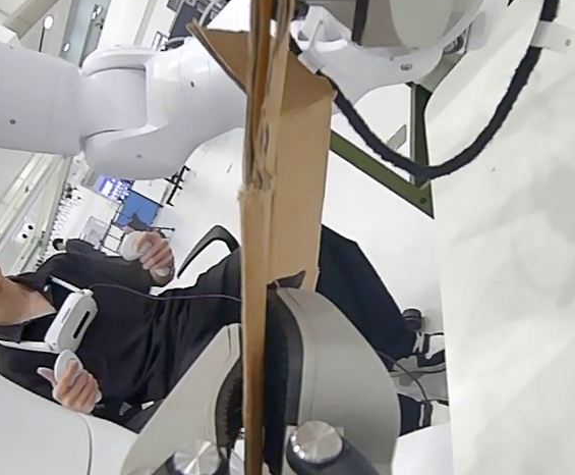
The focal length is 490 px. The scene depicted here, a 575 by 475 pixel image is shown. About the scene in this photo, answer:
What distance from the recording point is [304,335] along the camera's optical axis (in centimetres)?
10.1

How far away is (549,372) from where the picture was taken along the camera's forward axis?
10.81 inches

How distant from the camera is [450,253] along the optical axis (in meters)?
0.43

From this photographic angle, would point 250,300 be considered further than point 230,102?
No

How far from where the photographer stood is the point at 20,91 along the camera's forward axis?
1.367ft

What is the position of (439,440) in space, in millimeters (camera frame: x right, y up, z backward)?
(204, -277, -640)

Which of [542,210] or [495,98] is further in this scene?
[495,98]

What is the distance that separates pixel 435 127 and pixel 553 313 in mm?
320

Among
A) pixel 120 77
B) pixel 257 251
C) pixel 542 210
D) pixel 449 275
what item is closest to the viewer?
pixel 257 251

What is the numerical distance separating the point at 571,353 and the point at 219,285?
861mm

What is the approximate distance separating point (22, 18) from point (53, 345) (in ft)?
16.01

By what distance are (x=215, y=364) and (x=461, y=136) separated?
1.489ft

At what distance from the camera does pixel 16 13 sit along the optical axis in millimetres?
4754

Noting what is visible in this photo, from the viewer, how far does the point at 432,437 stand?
2.171ft

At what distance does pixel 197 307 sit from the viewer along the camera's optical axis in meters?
1.05

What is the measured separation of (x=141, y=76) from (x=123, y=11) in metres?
5.62

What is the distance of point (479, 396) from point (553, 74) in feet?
0.87

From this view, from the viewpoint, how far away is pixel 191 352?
1011mm

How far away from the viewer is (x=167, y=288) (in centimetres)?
117.2

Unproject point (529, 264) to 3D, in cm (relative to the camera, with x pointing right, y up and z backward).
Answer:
(16.0, -1.7, -33.2)

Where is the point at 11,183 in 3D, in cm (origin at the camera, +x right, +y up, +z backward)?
(-264.0, 50.9, -459.7)

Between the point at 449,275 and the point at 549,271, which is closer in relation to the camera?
the point at 549,271

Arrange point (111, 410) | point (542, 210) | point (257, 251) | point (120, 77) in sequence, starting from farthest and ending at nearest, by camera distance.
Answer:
point (111, 410) → point (120, 77) → point (542, 210) → point (257, 251)
